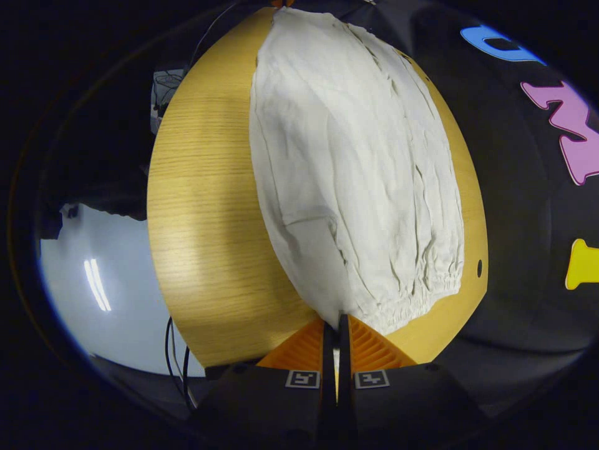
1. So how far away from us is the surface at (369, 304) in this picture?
Its depth is about 0.16 m.
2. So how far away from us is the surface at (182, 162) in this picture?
Its depth is about 0.11 m.
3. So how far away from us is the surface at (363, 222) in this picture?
Its depth is about 0.16 m.
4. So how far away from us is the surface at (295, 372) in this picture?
Its depth is about 0.06 m.
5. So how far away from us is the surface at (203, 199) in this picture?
Its depth is about 0.12 m.
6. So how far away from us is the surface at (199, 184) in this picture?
Its depth is about 0.12 m.
